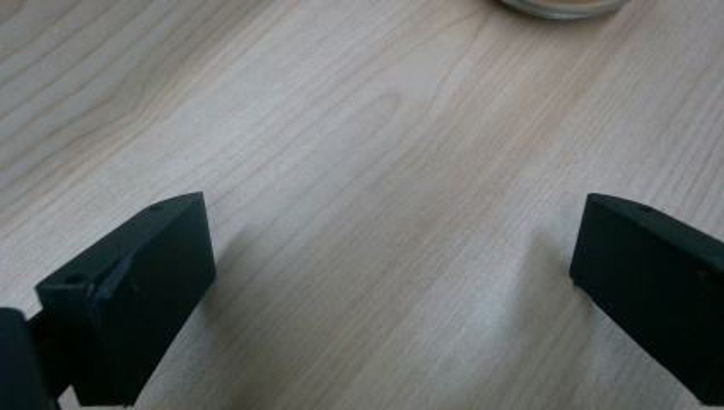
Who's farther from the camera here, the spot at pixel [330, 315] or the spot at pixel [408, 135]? The spot at pixel [408, 135]
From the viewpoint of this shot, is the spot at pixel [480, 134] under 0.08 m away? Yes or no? No
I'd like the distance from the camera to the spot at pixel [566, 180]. About 0.151 m
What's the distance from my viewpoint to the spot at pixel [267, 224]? About 0.144 m
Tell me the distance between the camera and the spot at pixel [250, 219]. About 0.145 m
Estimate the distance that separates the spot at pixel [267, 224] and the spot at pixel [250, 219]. About 0.007 m
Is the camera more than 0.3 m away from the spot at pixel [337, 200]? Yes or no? No
